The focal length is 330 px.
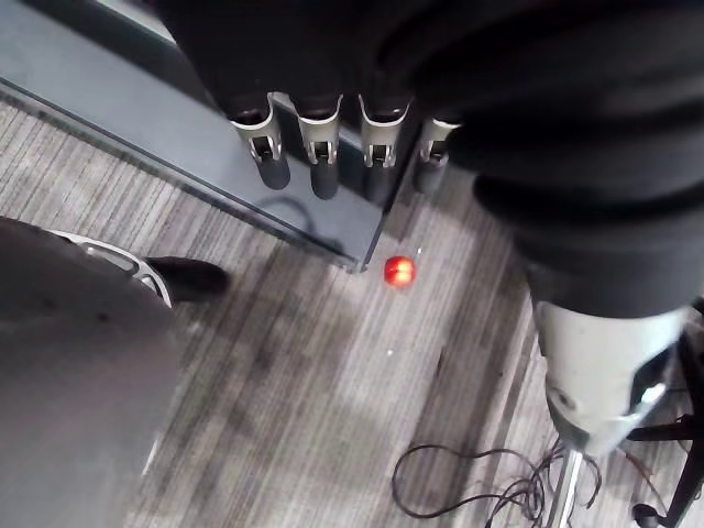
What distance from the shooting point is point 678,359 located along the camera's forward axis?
908 millimetres

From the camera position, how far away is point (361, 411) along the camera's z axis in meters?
0.641

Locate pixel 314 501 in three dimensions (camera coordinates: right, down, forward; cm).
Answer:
(-8.7, 40.9, 60.5)

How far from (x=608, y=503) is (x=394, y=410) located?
65.2cm

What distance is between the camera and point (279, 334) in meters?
0.593

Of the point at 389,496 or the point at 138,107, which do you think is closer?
the point at 138,107

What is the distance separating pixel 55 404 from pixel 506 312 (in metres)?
0.783

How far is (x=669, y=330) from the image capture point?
7.7 cm

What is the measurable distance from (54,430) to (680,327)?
20.0 centimetres

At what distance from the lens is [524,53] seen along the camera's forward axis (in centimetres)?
4.9

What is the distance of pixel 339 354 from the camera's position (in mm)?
629

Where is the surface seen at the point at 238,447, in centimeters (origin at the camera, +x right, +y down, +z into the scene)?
(-20.9, 29.1, 56.5)

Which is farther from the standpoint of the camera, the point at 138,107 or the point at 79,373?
the point at 138,107

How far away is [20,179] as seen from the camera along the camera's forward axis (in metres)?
0.470

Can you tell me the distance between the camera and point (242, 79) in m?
0.082

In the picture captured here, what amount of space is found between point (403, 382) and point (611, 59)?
26.59 inches

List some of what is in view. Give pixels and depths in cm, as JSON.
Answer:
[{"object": "grey carpeted floor", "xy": [329, 374], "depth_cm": 62.1}]
